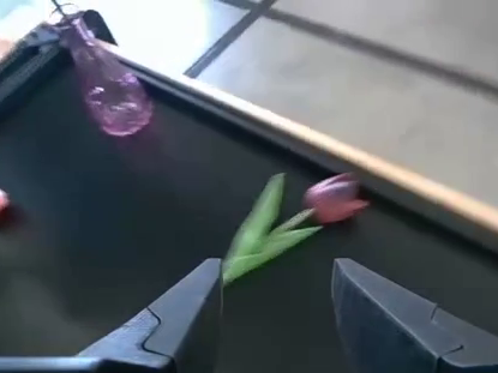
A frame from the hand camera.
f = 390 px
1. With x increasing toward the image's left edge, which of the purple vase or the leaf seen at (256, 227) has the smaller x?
The leaf
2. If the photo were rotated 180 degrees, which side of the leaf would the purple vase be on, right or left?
Right
